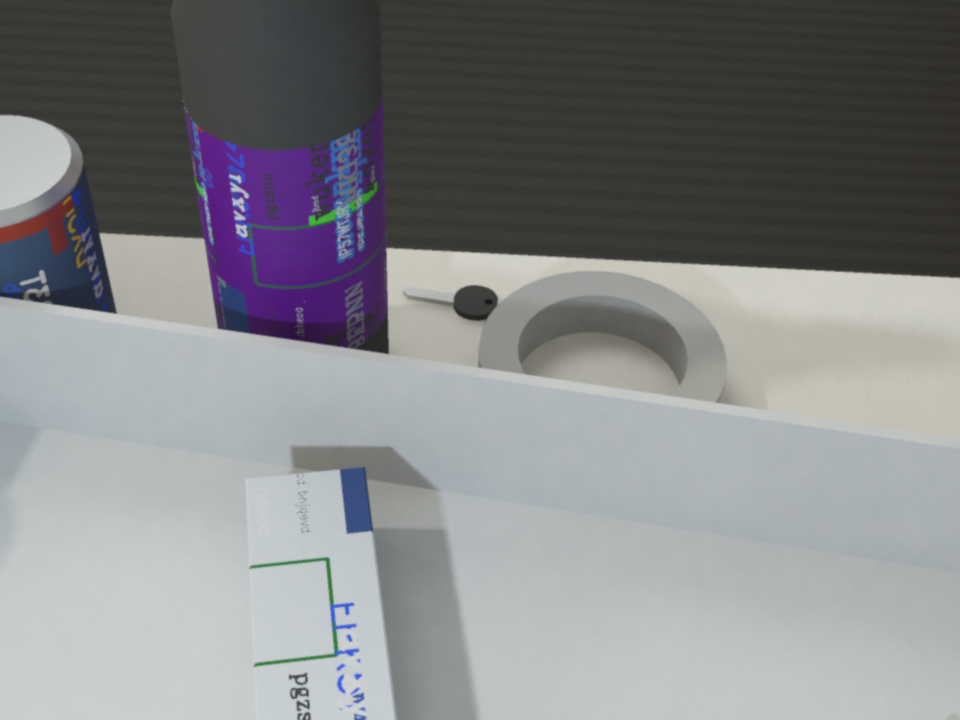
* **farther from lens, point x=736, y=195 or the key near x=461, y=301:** point x=736, y=195
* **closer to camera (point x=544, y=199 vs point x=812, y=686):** point x=812, y=686
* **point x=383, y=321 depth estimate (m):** 0.59
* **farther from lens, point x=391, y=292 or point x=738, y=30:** point x=738, y=30
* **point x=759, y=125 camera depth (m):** 2.25
